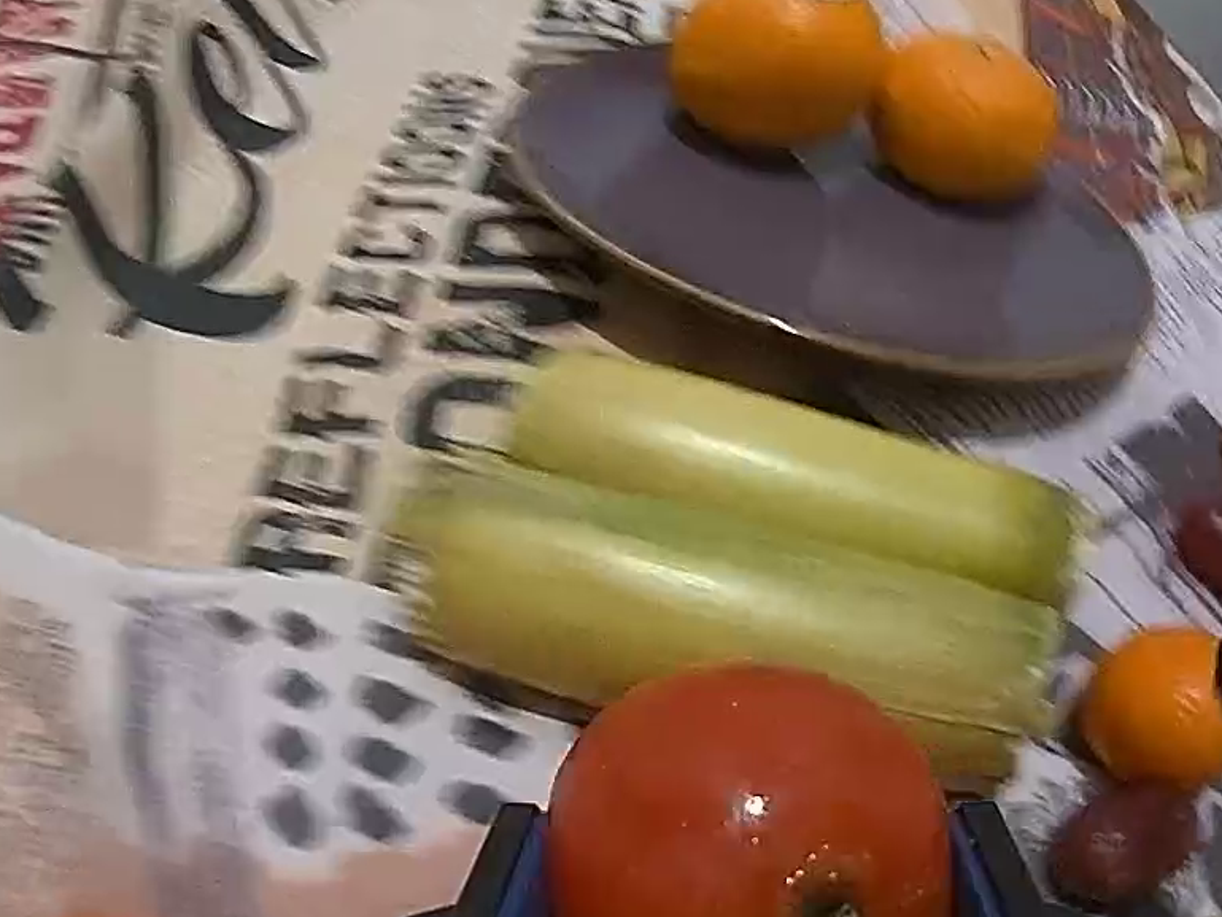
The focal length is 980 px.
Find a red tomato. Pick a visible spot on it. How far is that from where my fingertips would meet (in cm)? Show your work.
Where the fingertips would meet: at (751, 833), depth ~ 13.1 cm
Red tomato: at (747, 835), depth ~ 9.7 cm
Ahead = object depth - fingertip depth = 9.7 - 13.1 = -3.4 cm
Right of the fingertips ~ 0.0 cm
Down from the fingertips ~ -0.9 cm
Distance = sqrt(ahead**2 + right**2 + down**2) = sqrt((-3.4)**2 + 0.0**2 + (-0.9)**2) = 3.5 cm
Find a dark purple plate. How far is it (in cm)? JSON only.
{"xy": [817, 247], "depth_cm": 26.2}
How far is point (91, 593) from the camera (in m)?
0.155
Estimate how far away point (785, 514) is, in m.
0.172
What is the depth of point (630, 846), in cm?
9.9
